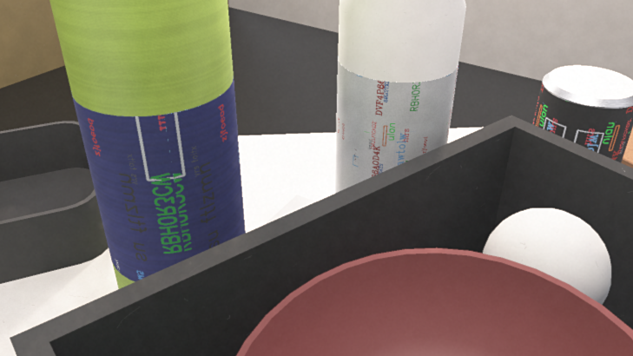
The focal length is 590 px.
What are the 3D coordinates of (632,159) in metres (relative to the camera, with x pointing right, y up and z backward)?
(0.246, 0.015, -0.457)

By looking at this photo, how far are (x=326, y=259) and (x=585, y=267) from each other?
0.12 meters

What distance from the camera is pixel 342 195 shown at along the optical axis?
0.30 metres

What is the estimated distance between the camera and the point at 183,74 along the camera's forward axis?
28.9 centimetres

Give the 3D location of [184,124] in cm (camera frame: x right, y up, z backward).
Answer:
(-6.8, 2.8, -30.3)

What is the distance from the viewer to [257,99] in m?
2.39

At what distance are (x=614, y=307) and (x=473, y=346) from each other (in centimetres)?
14.4

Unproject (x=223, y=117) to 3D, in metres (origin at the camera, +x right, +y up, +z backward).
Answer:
(-0.051, 0.033, -0.322)

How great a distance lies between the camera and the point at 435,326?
25.8 centimetres

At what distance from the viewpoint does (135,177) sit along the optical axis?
31.3 cm

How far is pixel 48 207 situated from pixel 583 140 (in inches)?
16.42

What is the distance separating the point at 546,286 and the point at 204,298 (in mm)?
145

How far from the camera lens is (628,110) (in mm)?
392

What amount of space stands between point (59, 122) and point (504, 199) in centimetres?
37.6

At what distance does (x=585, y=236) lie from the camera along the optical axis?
256mm

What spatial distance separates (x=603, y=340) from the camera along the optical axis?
8.91 inches

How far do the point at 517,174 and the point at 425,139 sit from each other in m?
0.06

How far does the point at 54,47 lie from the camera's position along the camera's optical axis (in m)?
2.61
